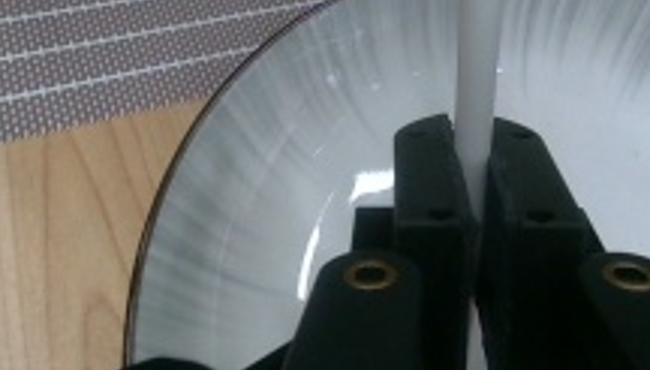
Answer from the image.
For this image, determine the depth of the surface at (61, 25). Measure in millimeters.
185 mm
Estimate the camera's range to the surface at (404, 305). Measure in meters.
0.067 m
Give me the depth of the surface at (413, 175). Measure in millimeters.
87 mm
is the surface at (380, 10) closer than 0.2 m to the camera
yes
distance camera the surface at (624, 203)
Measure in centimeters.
16.9 cm
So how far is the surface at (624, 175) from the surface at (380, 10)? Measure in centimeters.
8.1 cm
